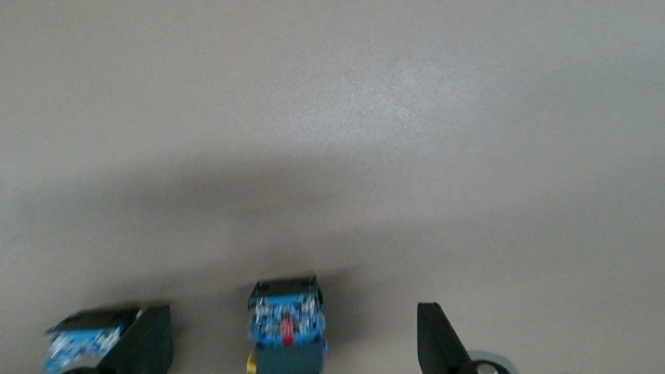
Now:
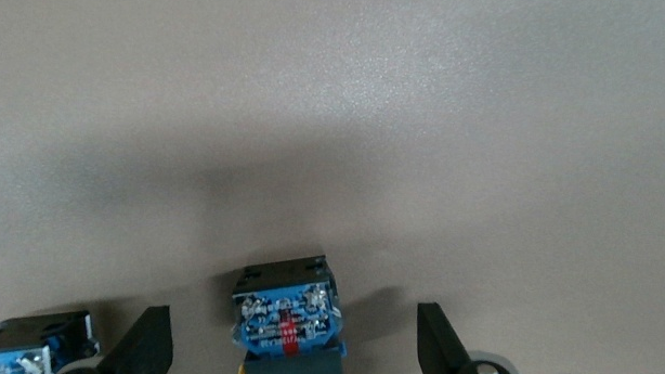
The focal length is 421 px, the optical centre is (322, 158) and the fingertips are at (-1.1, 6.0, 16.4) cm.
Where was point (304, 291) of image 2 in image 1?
[300, 299]
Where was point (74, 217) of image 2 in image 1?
[126, 232]
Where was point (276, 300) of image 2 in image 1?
[279, 305]
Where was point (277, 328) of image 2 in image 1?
[279, 326]
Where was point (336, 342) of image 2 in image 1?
[320, 338]
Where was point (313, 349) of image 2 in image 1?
[304, 343]
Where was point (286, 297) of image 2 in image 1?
[286, 303]
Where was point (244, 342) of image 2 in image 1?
[255, 335]
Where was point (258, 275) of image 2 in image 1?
[266, 288]
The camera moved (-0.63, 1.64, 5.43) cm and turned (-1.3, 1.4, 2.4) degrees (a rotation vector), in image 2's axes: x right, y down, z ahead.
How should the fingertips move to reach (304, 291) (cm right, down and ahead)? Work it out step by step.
Same point in image 1: (300, 299)
Lens distortion: small
With the camera's turn undone = (300, 299) rotated by (1.3, -1.4, -2.4) degrees = (296, 290)
Shift in x = 296 − 304 = -8 px, too small to triangulate
Depth by eye ≈ 14.5 cm
Right of the camera = (x − centre x) × depth ÷ focal length = (304 − 322) × 14.5 ÷ 421 = -0.6 cm
Down from the camera = (y − centre y) × depth ÷ focal length = (291 − 158) × 14.5 ÷ 421 = 4.6 cm
From the fingertips = (right, down, depth) − fingertips = (-0.6, 4.6, 14.5) − (-1.1, 6.0, 16.4) = (0.5, -1.4, -1.9) cm
Between the fingers? maybe
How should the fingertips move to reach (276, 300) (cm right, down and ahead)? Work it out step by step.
Same point in image 1: (279, 305)
Lens distortion: small
With the camera's turn undone = (279, 305) rotated by (1.3, -1.4, -2.4) degrees = (275, 297)
Shift in y = 297 − 300 = -3 px, too small to triangulate
Depth by eye ≈ 14.5 cm
Right of the camera = (x − centre x) × depth ÷ focal length = (276 − 322) × 14.5 ÷ 421 = -1.6 cm
Down from the camera = (y − centre y) × depth ÷ focal length = (300 − 158) × 14.5 ÷ 421 = 4.9 cm
From the fingertips = (right, down, depth) − fingertips = (-1.6, 4.9, 14.5) − (-1.1, 6.0, 16.4) = (-0.5, -1.1, -1.9) cm
Between the fingers? maybe
